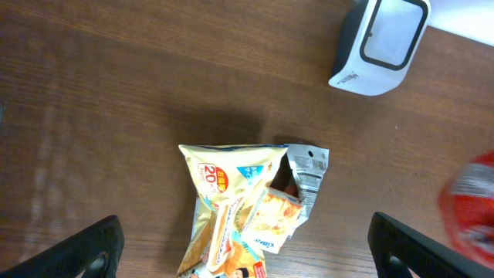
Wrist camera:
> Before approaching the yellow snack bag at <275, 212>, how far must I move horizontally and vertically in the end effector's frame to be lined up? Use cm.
3.4cm right, 14.4cm down
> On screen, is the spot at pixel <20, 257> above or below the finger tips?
below
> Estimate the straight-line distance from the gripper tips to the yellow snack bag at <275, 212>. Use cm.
approx. 22.2cm
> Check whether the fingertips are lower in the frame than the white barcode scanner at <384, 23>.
yes
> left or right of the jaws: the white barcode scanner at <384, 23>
right
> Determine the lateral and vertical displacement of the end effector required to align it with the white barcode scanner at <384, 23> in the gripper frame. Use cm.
17.4cm right, 6.6cm up
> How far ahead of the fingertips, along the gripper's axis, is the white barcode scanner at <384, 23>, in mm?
approx. 276mm
